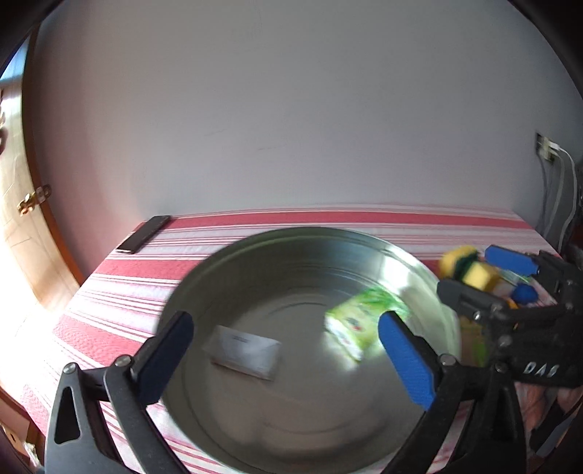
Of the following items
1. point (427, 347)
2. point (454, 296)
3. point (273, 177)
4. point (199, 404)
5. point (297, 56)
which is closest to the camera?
point (427, 347)

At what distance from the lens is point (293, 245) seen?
0.818 ft

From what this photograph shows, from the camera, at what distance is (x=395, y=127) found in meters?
0.328

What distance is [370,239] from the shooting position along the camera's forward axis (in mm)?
223

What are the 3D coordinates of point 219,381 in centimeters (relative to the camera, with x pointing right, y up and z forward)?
(-5.4, -11.0, 15.5)

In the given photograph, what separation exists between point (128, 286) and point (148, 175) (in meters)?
0.272

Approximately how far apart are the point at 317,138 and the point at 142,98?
0.380 metres

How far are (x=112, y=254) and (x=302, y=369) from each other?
42.2 cm

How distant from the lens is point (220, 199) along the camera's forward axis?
1.448ft

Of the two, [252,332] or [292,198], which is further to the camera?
[292,198]

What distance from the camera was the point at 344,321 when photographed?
0.170 meters

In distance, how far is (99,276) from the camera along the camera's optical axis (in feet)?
0.965

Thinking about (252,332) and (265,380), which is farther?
(252,332)

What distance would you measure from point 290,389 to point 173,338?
10.9 centimetres

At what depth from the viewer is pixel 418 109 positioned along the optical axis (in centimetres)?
29.5

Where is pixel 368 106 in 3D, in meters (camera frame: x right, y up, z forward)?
(0.145, 0.248, 0.316)

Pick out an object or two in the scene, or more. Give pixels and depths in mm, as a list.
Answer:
- round metal basin [292,233]: 247 mm
- white packet [244,352]: 155 mm
- yellow-and-green sponge [463,262]: 168 mm
- dark phone [144,233]: 396 mm
- green tissue pack [361,321]: 166 mm

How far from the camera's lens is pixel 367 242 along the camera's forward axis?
225 mm
